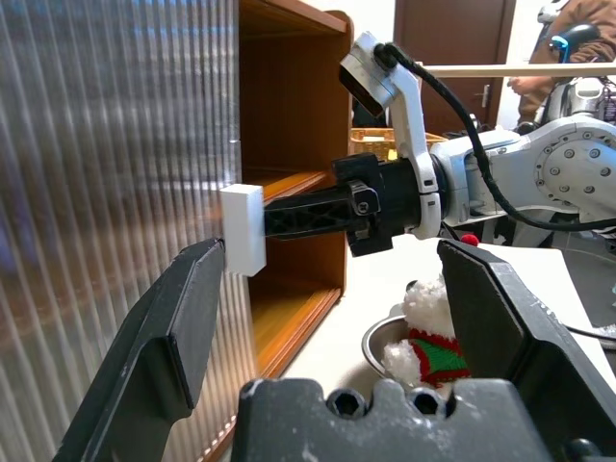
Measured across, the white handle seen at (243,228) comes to two centimetres.
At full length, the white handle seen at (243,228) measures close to five centimetres.
